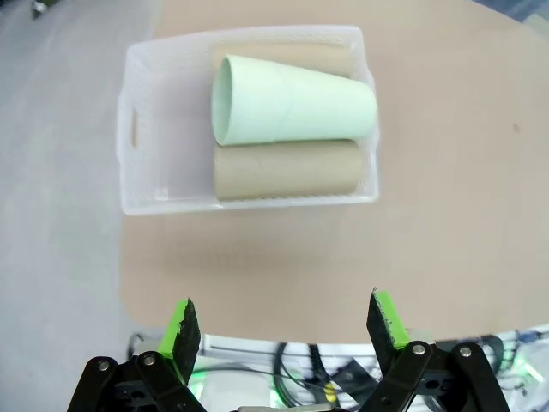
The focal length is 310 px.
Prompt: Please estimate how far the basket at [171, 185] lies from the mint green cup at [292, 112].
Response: Roughly 21.1 centimetres

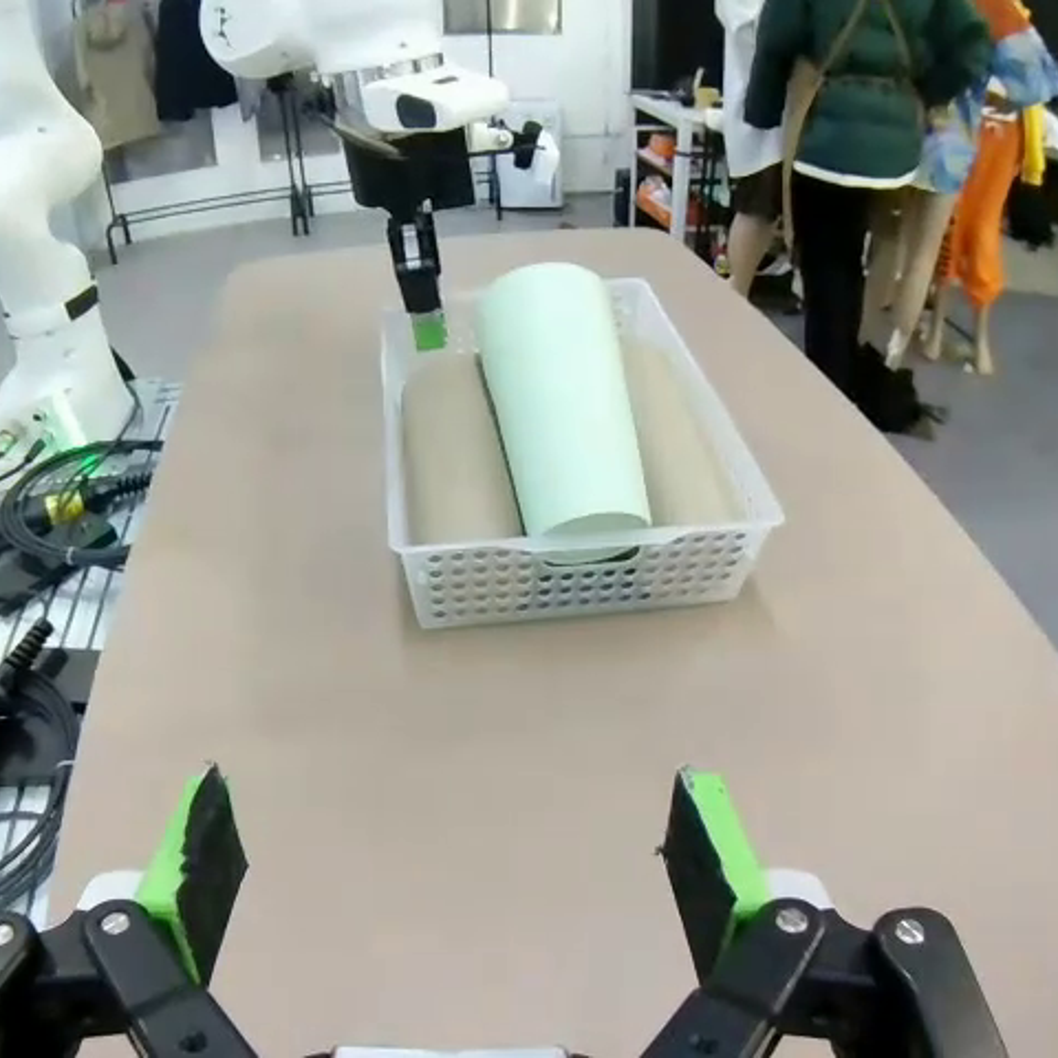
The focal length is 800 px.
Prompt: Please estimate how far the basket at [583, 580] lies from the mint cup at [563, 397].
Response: Roughly 9.9 centimetres

